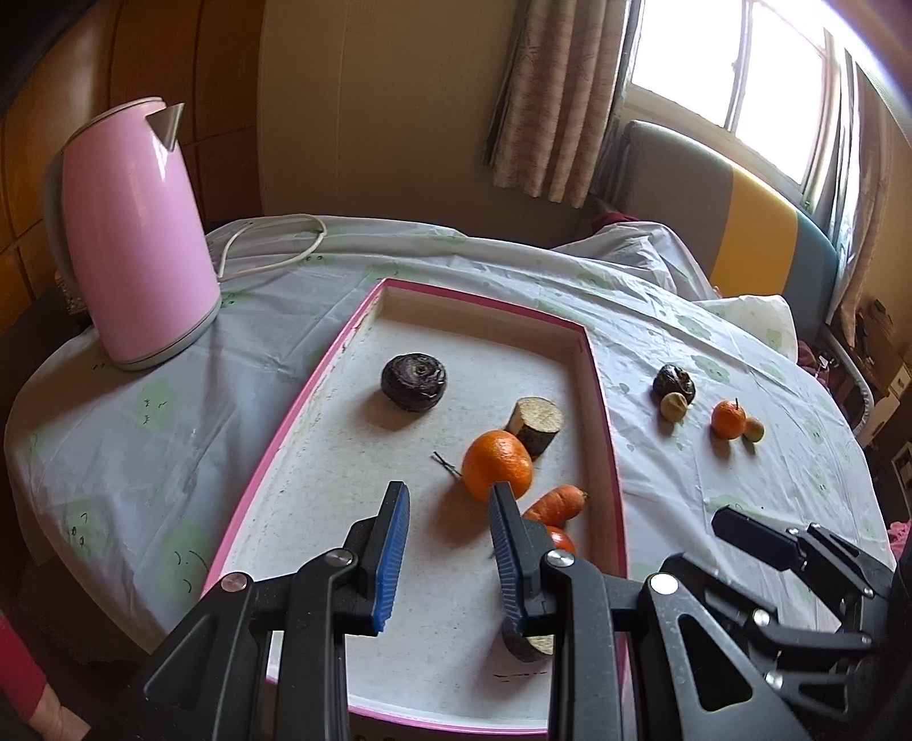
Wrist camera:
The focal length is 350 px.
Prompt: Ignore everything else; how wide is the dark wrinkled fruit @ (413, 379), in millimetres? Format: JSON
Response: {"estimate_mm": 42}

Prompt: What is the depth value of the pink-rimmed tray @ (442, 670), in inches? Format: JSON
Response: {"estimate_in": 5.0}

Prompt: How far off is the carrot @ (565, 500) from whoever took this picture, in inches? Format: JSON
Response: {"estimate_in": 7.1}

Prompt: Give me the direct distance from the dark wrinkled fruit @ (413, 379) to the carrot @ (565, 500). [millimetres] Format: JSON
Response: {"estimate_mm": 117}

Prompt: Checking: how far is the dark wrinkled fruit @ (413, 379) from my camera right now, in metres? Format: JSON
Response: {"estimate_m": 0.221}

